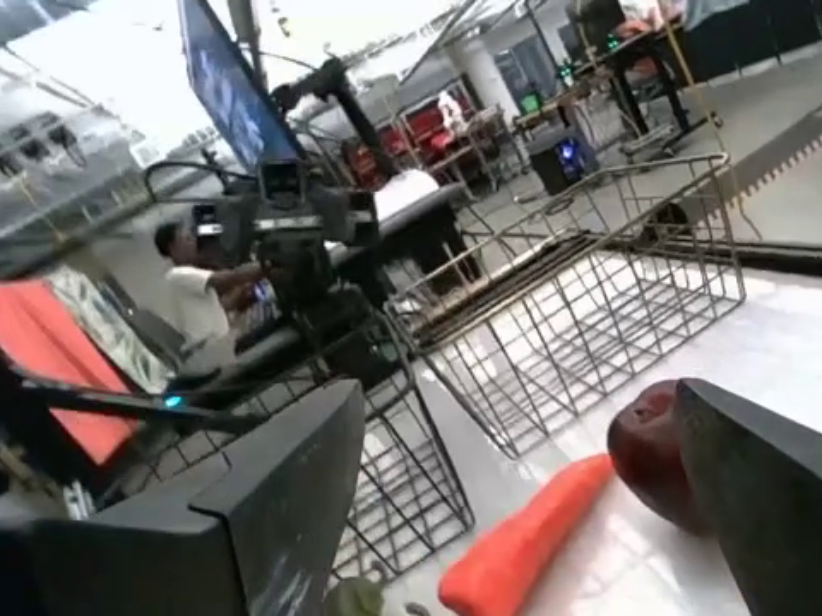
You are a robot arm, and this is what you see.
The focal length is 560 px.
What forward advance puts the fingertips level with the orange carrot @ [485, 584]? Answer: Approx. 5.1 in
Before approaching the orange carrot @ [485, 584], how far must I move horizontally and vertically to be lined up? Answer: Left 0.0 in, then down 7.3 in
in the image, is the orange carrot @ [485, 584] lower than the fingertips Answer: Yes
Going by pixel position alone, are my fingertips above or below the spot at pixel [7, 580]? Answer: Above
